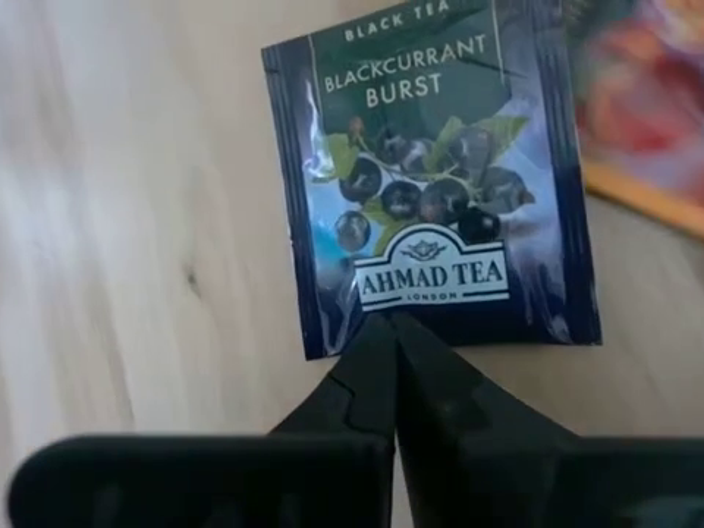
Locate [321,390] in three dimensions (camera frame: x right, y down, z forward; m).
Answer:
(-0.004, 0.019, 0.070)

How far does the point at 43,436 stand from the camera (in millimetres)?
124

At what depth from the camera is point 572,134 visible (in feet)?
0.28

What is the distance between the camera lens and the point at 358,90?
3.90 inches

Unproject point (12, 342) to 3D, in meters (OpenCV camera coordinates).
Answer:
(-0.096, 0.022, 0.133)

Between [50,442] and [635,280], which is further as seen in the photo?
[50,442]

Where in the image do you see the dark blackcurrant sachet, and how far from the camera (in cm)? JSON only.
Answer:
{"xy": [439, 192], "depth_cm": 9.4}

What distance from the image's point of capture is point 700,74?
0.09m

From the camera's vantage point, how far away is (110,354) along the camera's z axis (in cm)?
11.8

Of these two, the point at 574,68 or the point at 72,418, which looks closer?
the point at 574,68

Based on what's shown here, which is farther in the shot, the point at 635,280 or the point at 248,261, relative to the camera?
the point at 248,261

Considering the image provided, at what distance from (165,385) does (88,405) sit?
0.02 m

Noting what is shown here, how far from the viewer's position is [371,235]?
0.323 ft

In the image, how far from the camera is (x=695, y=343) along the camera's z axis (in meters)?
0.08

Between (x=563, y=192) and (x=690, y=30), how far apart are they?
38 millimetres

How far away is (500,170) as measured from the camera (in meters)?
0.09

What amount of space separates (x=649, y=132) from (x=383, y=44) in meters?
0.05

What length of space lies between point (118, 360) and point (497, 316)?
9.1cm
